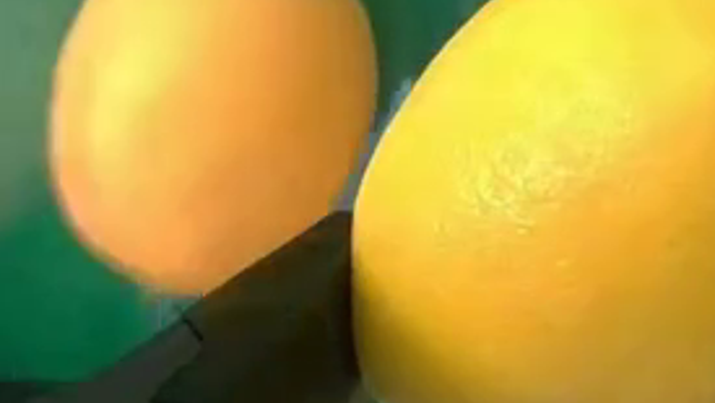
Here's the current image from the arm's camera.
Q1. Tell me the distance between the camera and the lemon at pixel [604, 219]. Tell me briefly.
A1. Around 2.9 in.

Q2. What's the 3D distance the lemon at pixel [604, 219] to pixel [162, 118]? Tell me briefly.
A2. Estimated: 3.6 in.

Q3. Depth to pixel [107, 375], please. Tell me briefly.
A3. Around 2.8 in.

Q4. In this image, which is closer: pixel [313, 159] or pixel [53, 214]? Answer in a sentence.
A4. That would be pixel [313, 159].

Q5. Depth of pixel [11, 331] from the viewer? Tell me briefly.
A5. About 9.5 in from the camera.

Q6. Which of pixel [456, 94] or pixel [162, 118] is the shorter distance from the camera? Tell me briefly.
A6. Closer: pixel [456, 94]

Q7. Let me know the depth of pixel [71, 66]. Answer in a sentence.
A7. It's 6.0 in away.

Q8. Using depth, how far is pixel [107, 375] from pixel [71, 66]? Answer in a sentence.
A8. I'd say 3.7 in.

